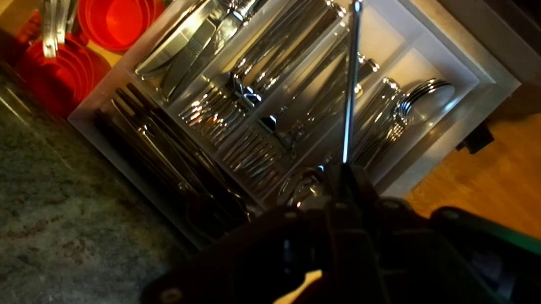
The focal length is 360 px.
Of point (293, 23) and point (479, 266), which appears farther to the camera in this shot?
point (293, 23)

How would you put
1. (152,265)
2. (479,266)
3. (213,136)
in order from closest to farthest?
(479,266)
(152,265)
(213,136)

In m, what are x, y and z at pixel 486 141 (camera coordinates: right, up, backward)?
(0.627, 0.032, -1.028)

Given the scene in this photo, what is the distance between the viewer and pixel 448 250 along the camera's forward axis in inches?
3.70

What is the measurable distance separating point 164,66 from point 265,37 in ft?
0.404

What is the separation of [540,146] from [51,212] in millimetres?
1346

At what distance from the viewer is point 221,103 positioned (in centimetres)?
40.7

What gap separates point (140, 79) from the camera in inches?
16.31

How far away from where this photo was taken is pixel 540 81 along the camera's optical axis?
30.9cm

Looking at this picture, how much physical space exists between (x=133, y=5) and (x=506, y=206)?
1.221 m

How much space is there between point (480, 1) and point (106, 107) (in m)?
0.389

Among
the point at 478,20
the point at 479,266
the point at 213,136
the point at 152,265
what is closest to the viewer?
the point at 479,266

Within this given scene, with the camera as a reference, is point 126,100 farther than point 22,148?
Yes

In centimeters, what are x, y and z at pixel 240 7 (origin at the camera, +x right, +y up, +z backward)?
(-3.4, 16.4, -41.0)

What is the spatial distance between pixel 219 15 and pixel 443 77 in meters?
0.259

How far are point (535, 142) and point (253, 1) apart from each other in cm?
114.5

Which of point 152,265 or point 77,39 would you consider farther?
point 77,39

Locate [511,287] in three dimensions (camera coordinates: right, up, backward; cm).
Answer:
(6.9, -3.9, -10.1)

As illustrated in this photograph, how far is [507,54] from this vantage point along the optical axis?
0.321 meters

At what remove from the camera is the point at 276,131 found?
0.405 meters

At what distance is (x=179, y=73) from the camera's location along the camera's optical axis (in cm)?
41.5

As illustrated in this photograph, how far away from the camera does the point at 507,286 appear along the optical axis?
0.335 feet

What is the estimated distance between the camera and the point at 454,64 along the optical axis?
14.40 inches
